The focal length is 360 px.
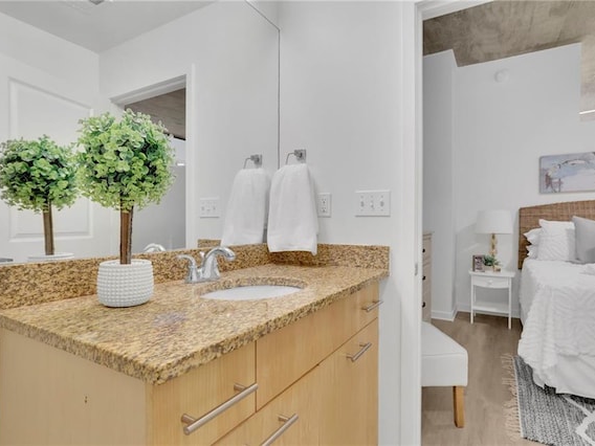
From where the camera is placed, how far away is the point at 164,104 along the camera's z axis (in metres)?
1.30

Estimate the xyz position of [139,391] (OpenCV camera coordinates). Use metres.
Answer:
(-0.24, 0.26, 0.55)

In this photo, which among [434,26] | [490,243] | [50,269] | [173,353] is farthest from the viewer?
[490,243]

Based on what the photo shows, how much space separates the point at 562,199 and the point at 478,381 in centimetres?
237

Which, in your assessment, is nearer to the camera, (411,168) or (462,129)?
(411,168)

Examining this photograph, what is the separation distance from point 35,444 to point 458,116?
4.45 metres

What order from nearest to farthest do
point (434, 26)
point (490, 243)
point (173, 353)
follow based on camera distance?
point (173, 353) → point (434, 26) → point (490, 243)

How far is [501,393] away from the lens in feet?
7.24

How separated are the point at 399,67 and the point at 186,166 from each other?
0.97 m

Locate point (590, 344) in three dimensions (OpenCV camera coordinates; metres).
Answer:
(1.67, 0.70, 2.02)

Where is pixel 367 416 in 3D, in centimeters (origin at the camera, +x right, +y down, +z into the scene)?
(26, 73, 135)

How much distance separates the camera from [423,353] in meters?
1.76

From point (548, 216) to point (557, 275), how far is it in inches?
54.4

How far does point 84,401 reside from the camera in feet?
2.12

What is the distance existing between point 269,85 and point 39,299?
1.36m

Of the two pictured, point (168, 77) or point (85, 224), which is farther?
point (168, 77)

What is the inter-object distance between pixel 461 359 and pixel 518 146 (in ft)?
9.82

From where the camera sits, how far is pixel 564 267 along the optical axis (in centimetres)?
295

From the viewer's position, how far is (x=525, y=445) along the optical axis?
1.71 metres

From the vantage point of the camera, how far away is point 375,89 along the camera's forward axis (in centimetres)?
155

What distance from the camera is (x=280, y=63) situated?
71.8 inches

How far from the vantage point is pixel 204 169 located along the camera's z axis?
148 centimetres
